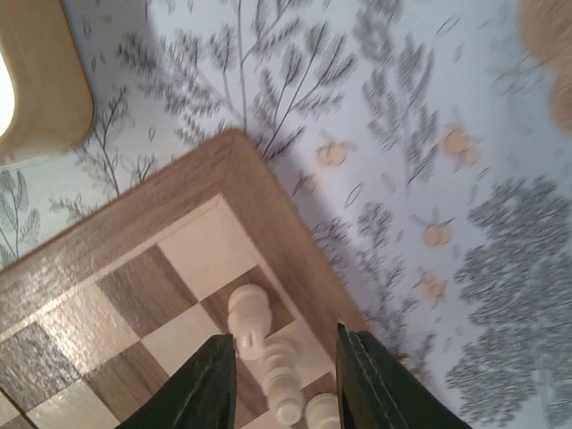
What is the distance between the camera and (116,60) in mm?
166

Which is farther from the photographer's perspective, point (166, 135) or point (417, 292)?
point (417, 292)

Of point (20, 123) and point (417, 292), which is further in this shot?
point (417, 292)

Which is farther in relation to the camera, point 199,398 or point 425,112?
point 425,112

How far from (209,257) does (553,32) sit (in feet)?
0.644

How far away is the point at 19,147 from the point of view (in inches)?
4.91

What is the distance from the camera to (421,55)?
0.593ft

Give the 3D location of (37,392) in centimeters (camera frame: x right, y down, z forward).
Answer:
(-10.5, 7.5, 16.0)

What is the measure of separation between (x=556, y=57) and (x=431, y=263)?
4.67 inches

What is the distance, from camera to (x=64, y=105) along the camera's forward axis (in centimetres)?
14.0

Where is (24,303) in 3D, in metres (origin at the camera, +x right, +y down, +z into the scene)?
(-0.106, 0.036, 0.153)

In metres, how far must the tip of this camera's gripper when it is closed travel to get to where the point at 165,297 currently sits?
0.083

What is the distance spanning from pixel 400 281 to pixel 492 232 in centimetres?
5.5

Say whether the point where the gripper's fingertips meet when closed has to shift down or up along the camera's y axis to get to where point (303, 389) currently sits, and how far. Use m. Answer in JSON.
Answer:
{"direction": "down", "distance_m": 0.045}

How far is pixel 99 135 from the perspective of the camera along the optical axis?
17.0cm

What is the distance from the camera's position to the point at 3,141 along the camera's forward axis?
0.382ft

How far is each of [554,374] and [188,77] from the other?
0.255 metres

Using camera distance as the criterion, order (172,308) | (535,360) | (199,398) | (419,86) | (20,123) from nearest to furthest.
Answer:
1. (199,398)
2. (20,123)
3. (172,308)
4. (419,86)
5. (535,360)

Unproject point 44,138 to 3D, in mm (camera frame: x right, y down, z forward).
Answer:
(-85, -27, 135)

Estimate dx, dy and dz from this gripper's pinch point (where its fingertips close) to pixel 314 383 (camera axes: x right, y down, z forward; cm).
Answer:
(1.1, 4.3, 8.0)

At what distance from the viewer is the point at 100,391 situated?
163 mm

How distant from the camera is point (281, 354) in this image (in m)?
0.169

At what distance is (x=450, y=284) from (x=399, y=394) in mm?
156

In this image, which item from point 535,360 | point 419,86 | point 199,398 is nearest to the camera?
point 199,398

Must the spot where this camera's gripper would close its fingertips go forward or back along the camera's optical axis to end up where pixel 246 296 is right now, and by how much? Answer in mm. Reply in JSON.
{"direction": "forward", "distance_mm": 63}

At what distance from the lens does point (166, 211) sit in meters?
0.155

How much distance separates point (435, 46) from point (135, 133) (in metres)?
0.145
